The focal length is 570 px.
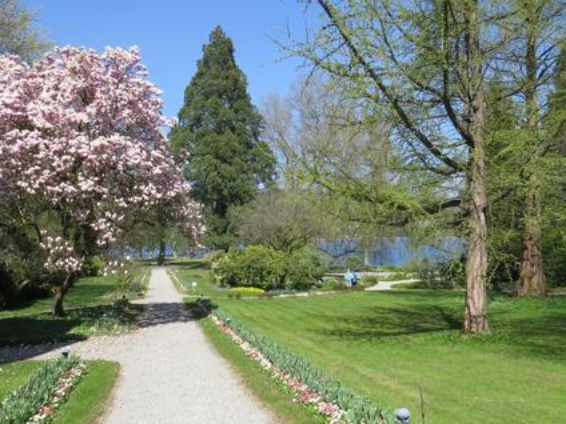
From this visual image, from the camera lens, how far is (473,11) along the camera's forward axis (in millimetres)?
11301

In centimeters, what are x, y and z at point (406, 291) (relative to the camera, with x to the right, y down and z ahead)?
(584, 376, 2728)

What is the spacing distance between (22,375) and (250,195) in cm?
3515

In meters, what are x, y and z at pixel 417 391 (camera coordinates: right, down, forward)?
(1.87, 2.51, 8.04)

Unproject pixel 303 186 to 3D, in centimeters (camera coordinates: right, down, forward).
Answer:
(43, -54, 1190)

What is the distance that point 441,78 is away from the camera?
11636mm

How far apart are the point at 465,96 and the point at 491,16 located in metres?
1.71

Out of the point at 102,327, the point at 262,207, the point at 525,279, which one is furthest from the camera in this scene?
the point at 262,207

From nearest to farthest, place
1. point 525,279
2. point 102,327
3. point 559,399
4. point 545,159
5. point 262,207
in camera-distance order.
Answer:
point 559,399, point 545,159, point 102,327, point 525,279, point 262,207

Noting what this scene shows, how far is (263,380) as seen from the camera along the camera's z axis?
8580 millimetres

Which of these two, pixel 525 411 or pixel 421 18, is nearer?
pixel 525 411

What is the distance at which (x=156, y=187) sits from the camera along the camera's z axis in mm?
15116

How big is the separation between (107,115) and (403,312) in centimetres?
1057

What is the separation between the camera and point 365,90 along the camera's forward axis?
36.2 ft

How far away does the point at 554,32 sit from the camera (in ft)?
41.9

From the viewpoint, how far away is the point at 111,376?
30.2 ft

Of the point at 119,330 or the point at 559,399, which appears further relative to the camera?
the point at 119,330

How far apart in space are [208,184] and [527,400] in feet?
124

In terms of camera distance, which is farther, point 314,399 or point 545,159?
point 545,159

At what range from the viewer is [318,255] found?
1289 inches

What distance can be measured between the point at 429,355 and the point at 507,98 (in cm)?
616

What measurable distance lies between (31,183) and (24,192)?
117cm

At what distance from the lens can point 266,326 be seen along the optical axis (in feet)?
50.8
